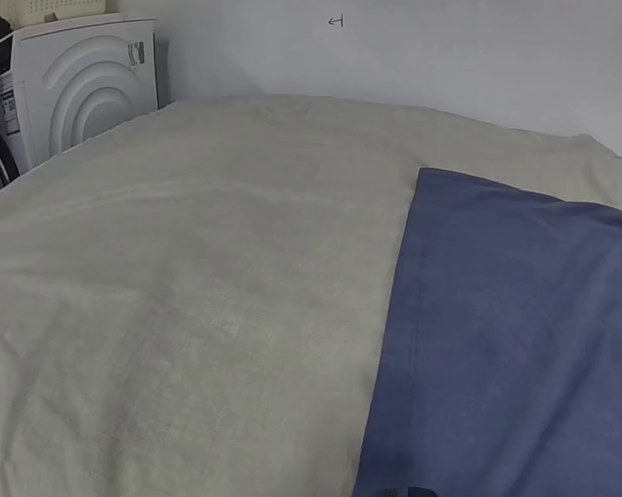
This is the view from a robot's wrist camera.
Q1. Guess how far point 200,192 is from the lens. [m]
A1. 0.410 m

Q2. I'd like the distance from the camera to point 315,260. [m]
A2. 0.287 m

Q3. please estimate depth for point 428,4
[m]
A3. 0.921 m

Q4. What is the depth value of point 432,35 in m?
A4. 0.962 m

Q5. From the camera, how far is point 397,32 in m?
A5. 0.992 m

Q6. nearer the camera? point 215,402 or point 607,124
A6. point 215,402

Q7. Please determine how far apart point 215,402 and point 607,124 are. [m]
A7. 1.262 m

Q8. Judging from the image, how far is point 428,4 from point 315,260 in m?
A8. 1.021 m

